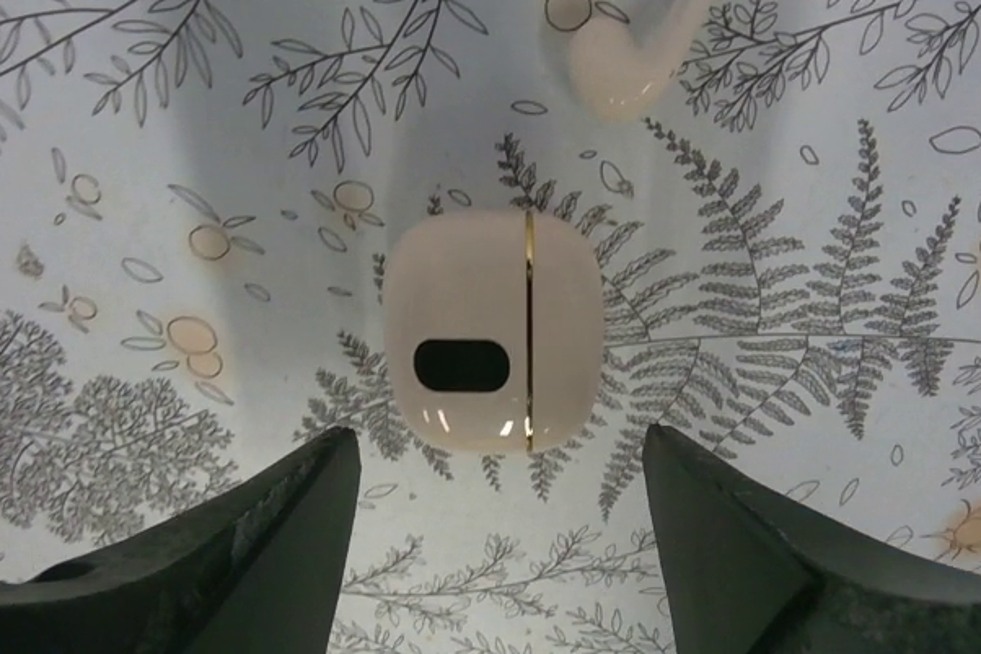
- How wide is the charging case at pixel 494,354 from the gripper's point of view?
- 43 millimeters
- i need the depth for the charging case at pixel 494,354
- 137 millimeters
